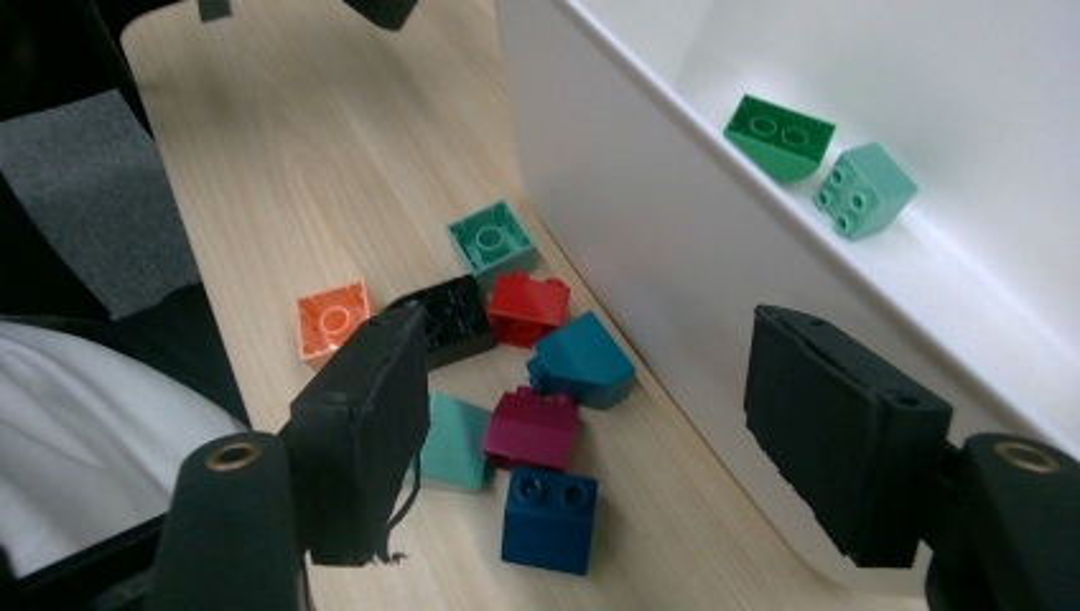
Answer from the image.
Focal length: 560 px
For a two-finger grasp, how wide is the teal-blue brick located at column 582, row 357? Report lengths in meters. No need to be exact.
0.03 m
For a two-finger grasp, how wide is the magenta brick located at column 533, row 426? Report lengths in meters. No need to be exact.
0.03 m
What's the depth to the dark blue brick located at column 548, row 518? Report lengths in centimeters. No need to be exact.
19 cm
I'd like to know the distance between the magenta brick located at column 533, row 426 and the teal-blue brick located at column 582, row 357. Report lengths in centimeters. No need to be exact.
3 cm
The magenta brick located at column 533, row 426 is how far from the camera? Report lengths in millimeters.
206 mm
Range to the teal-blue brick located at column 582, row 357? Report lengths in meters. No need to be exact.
0.22 m
